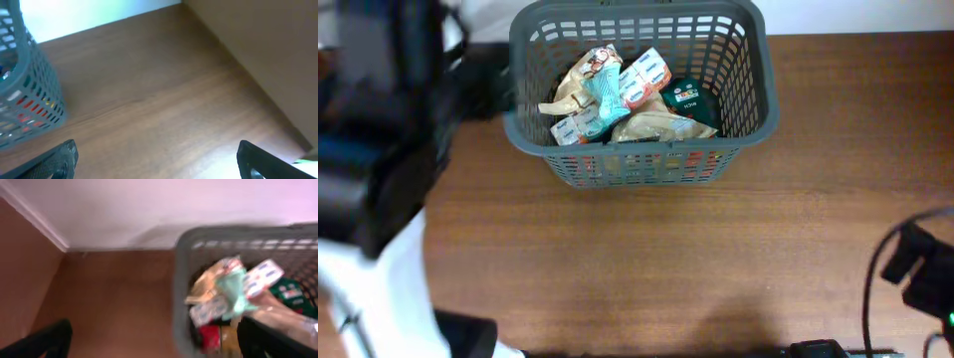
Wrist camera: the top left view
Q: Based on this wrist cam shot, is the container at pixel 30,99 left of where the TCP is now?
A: Yes.
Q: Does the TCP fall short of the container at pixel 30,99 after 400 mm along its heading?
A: No.
